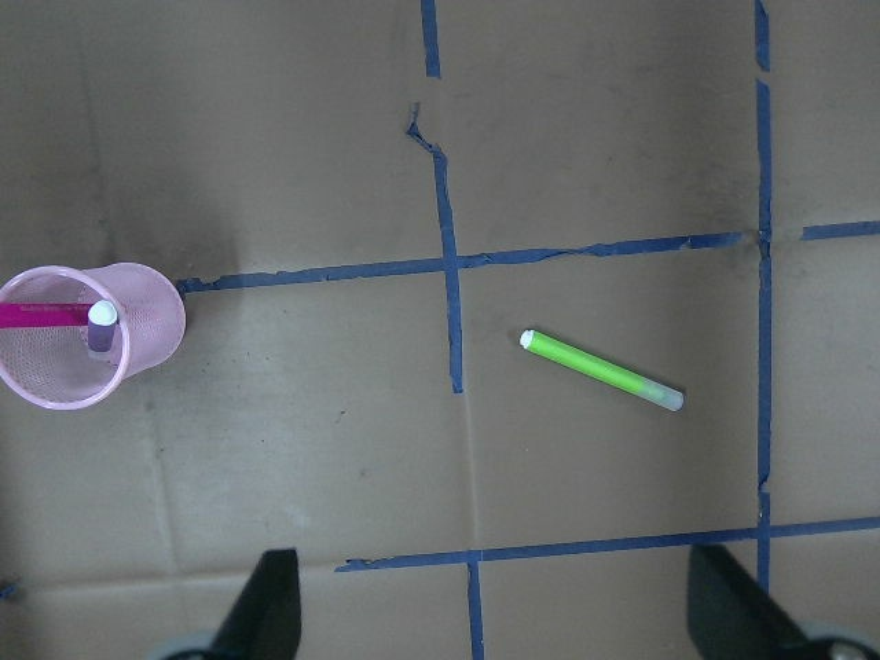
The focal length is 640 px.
- How far should the end effector advance along its axis to be level with the pink cup at (47,365)? I need it in m. Roughly is fine. Use a full sentence.
- Only counting the approach direction, the pink cup at (47,365) is forward of the fingertip plane by 0.27 m.
- How big is the sideways gap from the hand to the pink cup at (47,365), and which way? I need it in m. Roughly is fine. Use a full sentence.
- Measured sideways from the fingers, the position of the pink cup at (47,365) is 0.28 m to the left.
- vertical gripper-frame offset to the pink cup at (47,365)? I need it in m. Roughly is fine. Use a full sentence.
- Viewed through the wrist-mounted camera, the pink cup at (47,365) is displaced vertically from the gripper's boresight by 0.01 m up.
